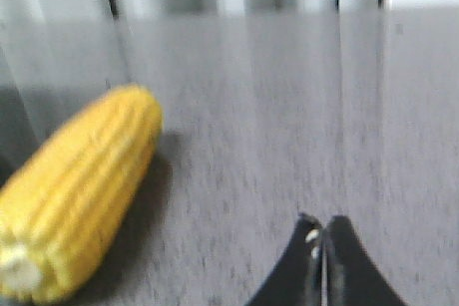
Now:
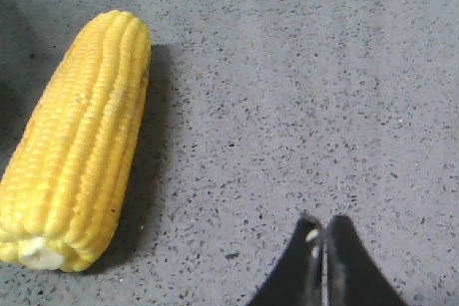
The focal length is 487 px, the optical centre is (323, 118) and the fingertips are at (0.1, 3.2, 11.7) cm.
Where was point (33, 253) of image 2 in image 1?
[12, 266]
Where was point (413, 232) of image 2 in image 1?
[408, 289]
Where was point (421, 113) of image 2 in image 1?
[414, 190]
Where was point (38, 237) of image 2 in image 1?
[22, 245]
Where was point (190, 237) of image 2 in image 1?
[172, 285]
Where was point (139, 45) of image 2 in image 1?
[151, 114]
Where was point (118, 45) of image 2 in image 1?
[133, 105]
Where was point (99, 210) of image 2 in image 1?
[88, 231]
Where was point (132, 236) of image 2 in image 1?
[112, 281]
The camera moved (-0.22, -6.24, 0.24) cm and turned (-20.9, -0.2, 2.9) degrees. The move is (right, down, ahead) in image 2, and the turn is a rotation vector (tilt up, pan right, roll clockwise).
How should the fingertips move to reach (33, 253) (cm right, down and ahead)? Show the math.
In image 1: (12, 266)
Lens distortion: small
With the camera's turn undone = (12, 266) rotated by (20.9, 0.2, -2.9) degrees = (32, 99)
Shift in y = 99 - 253 = -154 px
Pixels from centre = 99 - 118 = -19 px
Depth = (focal length × move down - pixels from centre × move ahead) / shift = (487 × (-6.24) - (-19) × 0.24) / (-154) = (-3038.88 - (-4.56)) / (-154) = -3034.32 / (-154) = 19.7 cm
Right of the camera = (x - centre x) × depth / focal length = (33 - 323) × 19.7 / 487 = -11.7 cm
Down from the camera = (y - centre y) × depth / focal length = (253 - 118) × 19.7 / 487 = 5.5 cm
Offset = (right, down, depth) - fingertips = (-11.7, 5.5, 19.7) - (0.1, 3.2, 11.7) = (-11.8, 2.3, 8.0) cm
If I closed now, would that point be between the fingertips? no
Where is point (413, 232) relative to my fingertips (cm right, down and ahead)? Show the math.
In image 1: (408, 289)
Lens distortion: small
With the camera's turn undone = (408, 289) rotated by (20.9, 0.2, -2.9) degrees = (409, 101)
Shift in y = 101 - 232 = -131 px
Pixels from centre = 101 - 118 = -17 px
Depth = (focal length × move down - pixels from centre × move ahead) / shift = (487 × (-6.24) - (-17) × 0.24) / (-131) = (-3038.88 - (-4.08)) / (-131) = -3034.8 / (-131) = 23.2 cm
Right of the camera = (x - centre x) × depth / focal length = (413 - 323) × 23.2 / 487 = 4.3 cm
Down from the camera = (y - centre y) × depth / focal length = (232 - 118) × 23.2 / 487 = 5.4 cm
Offset = (right, down, depth) - fingertips = (4.3, 5.4, 23.2) - (0.1, 3.2, 11.7) = (4.2, 2.2, 11.5) cm
If I closed now, would that point be between the fingertips? no
